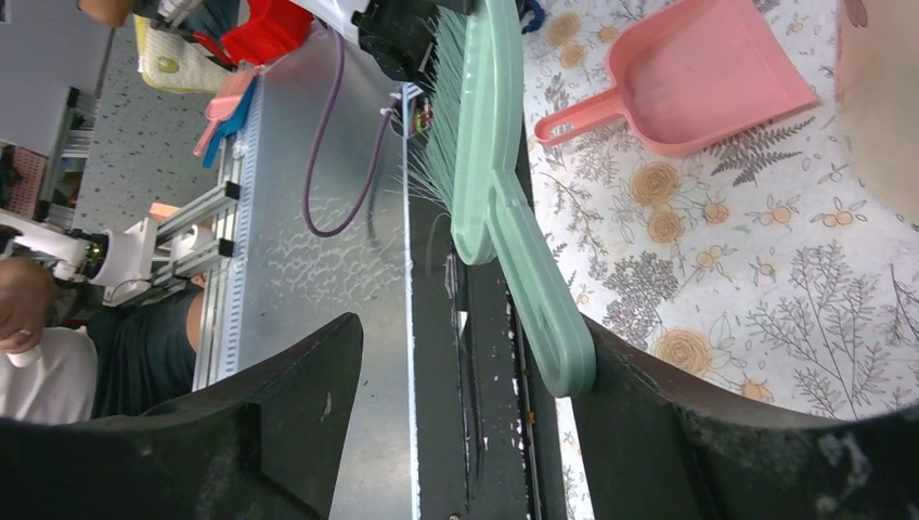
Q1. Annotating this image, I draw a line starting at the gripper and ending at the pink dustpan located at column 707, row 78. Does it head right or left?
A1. right

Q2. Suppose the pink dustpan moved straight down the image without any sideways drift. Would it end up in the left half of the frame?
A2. no

